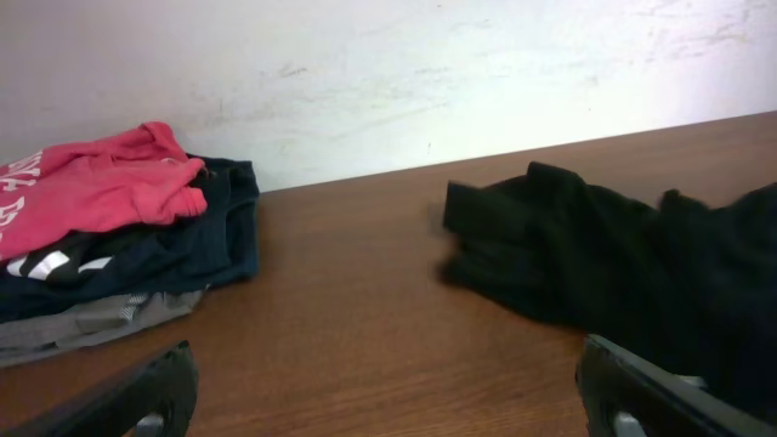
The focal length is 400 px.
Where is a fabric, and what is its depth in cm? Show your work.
Position in the image: (101, 321)
Edge pixels: (94, 301), (104, 341)
Size in pixels = sqrt((104 - 94)^2 + (341 - 301)^2) = 41 px
Real size: about 3.9 cm
Depth = focal length * real size / size in pixels = 400 * 3.9 / 41 = 38.0 cm
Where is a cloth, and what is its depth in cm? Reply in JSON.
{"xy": [98, 186], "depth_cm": 38.1}
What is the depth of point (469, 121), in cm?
61.3
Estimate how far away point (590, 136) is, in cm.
65.2
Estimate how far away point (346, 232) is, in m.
0.485
